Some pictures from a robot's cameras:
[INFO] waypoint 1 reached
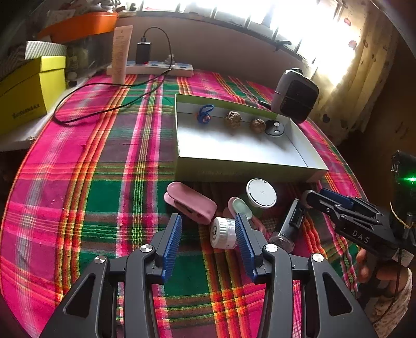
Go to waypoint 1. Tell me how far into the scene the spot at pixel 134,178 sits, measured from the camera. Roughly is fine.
0.16m.
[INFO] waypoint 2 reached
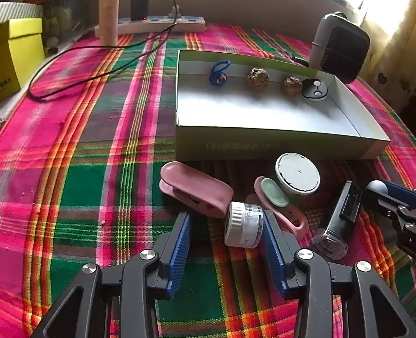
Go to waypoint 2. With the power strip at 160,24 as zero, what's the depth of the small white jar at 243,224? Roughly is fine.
-0.24m.
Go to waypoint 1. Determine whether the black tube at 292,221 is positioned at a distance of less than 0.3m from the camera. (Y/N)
Y.
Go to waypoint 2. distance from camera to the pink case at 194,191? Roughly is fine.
0.12m.
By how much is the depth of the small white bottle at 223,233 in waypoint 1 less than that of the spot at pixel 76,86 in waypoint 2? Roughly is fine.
0.09m.
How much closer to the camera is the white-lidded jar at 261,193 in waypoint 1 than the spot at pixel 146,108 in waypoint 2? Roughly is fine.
0.04m.
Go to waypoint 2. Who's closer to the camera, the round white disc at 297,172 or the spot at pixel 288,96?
The round white disc at 297,172.
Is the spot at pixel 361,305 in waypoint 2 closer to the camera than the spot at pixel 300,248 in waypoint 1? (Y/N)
Y.
